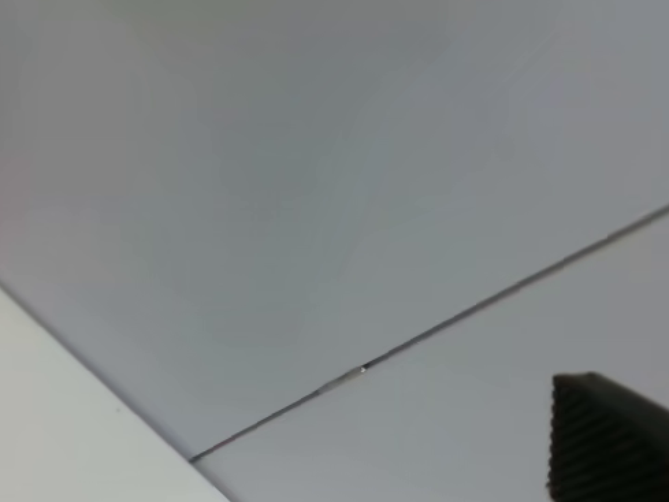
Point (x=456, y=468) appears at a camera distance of 50 centimeters.
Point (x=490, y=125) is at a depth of 37 centimeters.
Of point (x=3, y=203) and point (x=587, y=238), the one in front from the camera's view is point (x=587, y=238).
